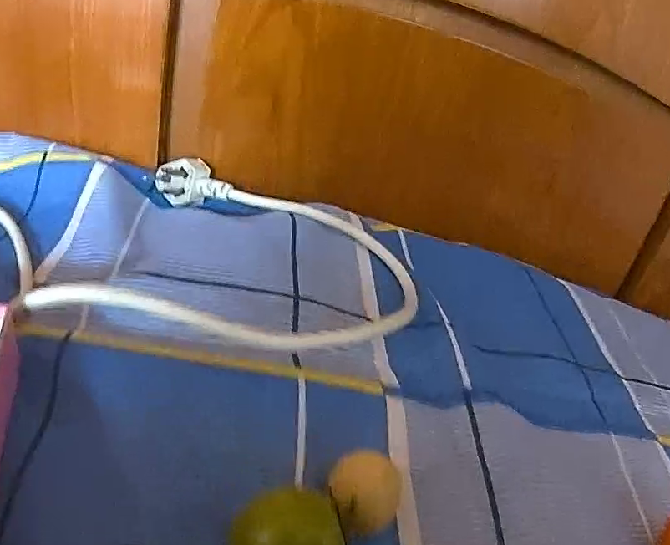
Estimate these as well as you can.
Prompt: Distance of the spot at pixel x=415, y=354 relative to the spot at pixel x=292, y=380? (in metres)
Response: 0.066 meters.

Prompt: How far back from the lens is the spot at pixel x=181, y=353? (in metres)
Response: 0.195 meters.

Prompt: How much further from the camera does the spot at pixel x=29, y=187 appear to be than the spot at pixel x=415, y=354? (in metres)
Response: 0.045 meters.

